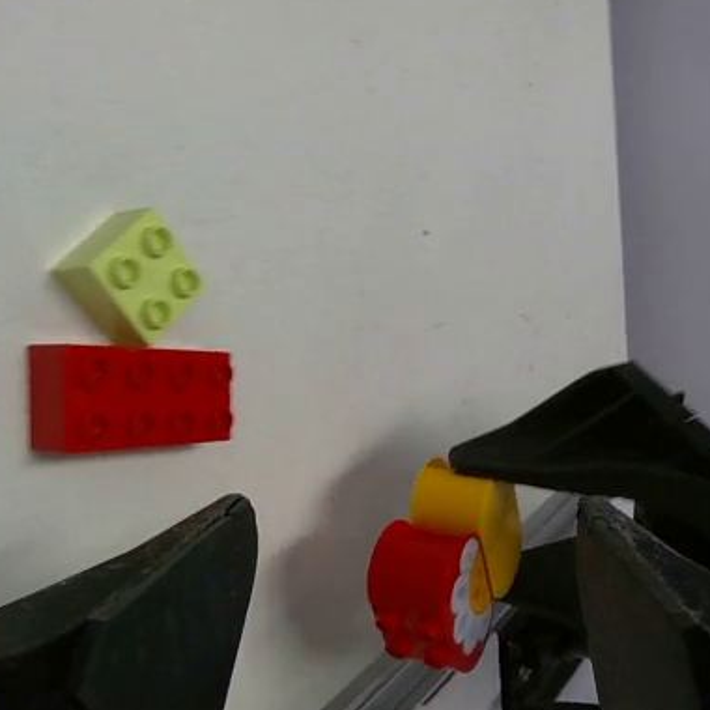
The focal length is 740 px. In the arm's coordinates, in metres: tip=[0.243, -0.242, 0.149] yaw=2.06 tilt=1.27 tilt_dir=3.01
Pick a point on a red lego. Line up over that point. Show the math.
Red lego: pixel (99, 397)
Going straight down, the gripper lands at: (19, 487)
Offset right in the picture ≈ 0.013 m
Offset up in the picture ≈ 0.026 m
Picture right, in the arm's axes = (cos(yaw), sin(yaw)) = (cos(2.06), sin(2.06)) = (-0.470, 0.883)
Picture up, in the arm's axes = (-sin(yaw), cos(yaw)) = (-0.883, -0.470)
Move = offset right × picture right + offset up × picture up = 0.013 × (-0.470, 0.883) + 0.026 × (-0.883, -0.470) = (-0.029, -0.001) m
Goal = tip + move = (0.243, -0.242) + (-0.029, -0.001) = (0.214, -0.243) m
Length of the move = √((-0.029)² + (-0.001)²) = 0.029 m
Lined up before moving (within 0.02 m)? 0.029 ≥ 0.02, so no
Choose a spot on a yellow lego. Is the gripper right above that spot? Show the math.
Yellow lego: pixel (127, 273)
Going straight down, the gripper lands at: (19, 487)
Offset right in the picture ≈ 0.020 m
Offset up in the picture ≈ 0.064 m
Picture right, in the arm's axes = (cos(yaw), sin(yaw)) = (cos(2.06), sin(2.06)) = (-0.470, 0.883)
Picture up, in the arm's axes = (-sin(yaw), cos(yaw)) = (-0.883, -0.470)
Move = offset right × picture right + offset up × picture up = 0.020 × (-0.470, 0.883) + 0.064 × (-0.883, -0.470) = (-0.066, -0.012) m
Goal = tip + move = (0.243, -0.242) + (-0.066, -0.012) = (0.177, -0.254) m
Length of the move = √((-0.066)² + (-0.012)²) = 0.067 m
Lined up (within 0.02 m)? 0.067 ≥ 0.02, so no
